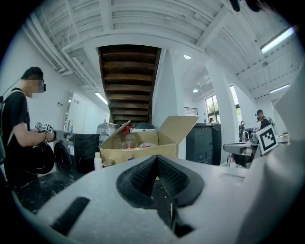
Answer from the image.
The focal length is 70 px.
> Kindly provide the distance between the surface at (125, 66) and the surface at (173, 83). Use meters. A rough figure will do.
1.14 meters
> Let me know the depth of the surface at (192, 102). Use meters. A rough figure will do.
5.75 meters
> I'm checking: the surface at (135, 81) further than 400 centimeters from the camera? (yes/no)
no
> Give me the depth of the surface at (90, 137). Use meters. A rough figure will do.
0.83 meters
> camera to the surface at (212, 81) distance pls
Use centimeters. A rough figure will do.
104 centimeters
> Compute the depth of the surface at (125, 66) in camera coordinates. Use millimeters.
1237 millimeters
